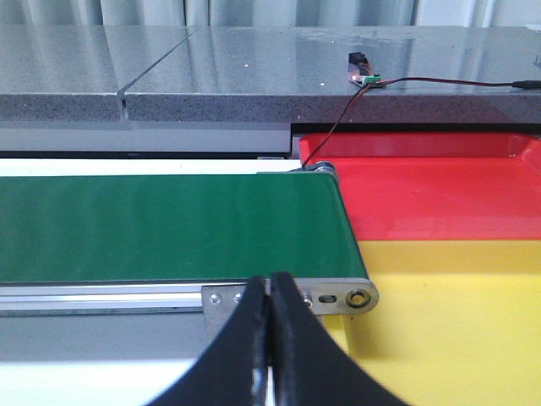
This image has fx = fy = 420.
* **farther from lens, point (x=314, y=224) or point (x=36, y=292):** point (x=314, y=224)
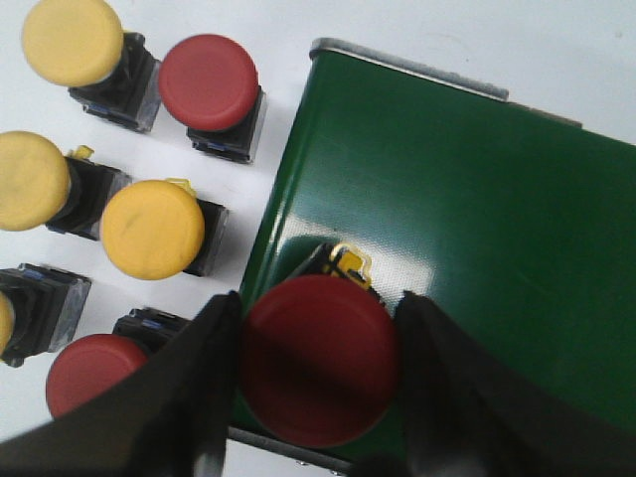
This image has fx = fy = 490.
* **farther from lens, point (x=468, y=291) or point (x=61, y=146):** point (x=61, y=146)
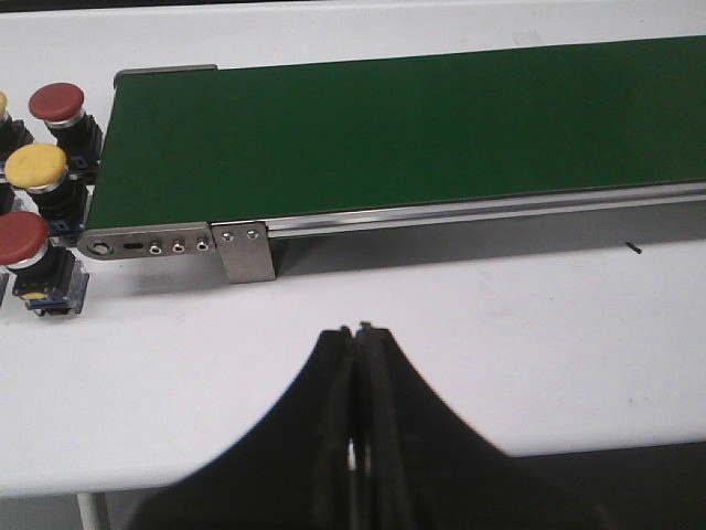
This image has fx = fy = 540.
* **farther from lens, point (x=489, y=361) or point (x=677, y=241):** point (x=677, y=241)
